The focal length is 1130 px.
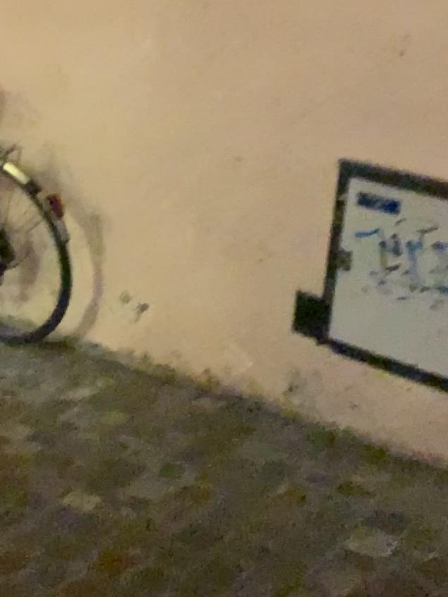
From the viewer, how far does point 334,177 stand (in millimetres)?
3022

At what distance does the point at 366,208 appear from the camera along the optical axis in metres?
2.98

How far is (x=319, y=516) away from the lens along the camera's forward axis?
268 cm

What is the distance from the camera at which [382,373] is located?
10.1ft

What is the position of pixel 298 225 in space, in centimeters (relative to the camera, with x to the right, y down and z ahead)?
(20, -20, 313)

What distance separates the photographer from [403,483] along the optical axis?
2882mm

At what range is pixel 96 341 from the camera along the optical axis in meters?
3.69

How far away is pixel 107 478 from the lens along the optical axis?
2.82 meters

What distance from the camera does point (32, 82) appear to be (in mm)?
3638

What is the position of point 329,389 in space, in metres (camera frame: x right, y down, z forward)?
(0.29, 0.25, 3.18)

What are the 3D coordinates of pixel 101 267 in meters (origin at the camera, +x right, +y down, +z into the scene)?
(-0.40, -0.10, 3.64)

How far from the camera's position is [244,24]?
309 cm
